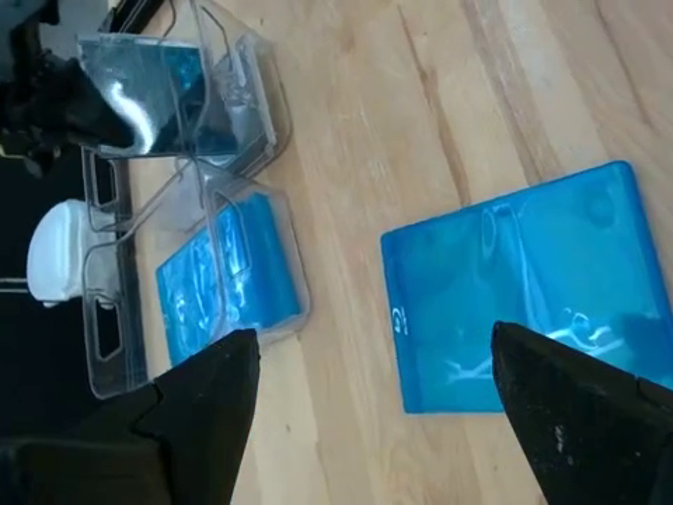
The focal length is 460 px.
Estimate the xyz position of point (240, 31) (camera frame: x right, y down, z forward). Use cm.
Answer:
(-11.0, -25.3, 51.8)

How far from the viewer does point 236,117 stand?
1.573 feet

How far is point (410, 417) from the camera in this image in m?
0.345

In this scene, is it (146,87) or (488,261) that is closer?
(488,261)

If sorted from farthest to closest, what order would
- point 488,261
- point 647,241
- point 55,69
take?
point 55,69 → point 488,261 → point 647,241

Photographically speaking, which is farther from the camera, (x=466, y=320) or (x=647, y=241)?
(x=466, y=320)

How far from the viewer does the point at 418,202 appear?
0.352 metres

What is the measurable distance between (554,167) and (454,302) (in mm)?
108

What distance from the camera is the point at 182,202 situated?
1.880 ft

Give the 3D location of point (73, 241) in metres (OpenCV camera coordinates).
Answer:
(-0.355, -0.014, 0.604)

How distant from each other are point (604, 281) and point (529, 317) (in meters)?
0.047

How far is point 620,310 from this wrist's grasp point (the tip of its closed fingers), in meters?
0.205

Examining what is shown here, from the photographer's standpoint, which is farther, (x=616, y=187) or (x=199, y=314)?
(x=199, y=314)

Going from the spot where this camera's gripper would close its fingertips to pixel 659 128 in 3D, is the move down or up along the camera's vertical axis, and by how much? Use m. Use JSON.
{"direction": "up", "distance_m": 0.089}

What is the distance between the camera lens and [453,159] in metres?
0.334

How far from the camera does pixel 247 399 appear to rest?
94mm

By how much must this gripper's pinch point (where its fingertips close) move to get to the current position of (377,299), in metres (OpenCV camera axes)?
(0.025, 0.018, 0.263)

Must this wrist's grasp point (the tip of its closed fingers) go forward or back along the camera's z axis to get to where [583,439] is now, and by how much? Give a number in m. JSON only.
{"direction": "back", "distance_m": 0.036}

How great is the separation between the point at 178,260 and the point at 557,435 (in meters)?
0.486

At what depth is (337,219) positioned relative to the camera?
408 mm

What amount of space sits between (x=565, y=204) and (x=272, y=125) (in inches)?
11.99

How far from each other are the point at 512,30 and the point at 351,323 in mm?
250

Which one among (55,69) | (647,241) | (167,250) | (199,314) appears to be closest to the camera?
(647,241)

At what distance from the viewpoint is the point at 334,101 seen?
41.8cm

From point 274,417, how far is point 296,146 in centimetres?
26.9

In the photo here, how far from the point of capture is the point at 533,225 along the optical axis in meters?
0.284

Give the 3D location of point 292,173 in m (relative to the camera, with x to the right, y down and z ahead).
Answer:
(-0.044, -0.078, 0.450)
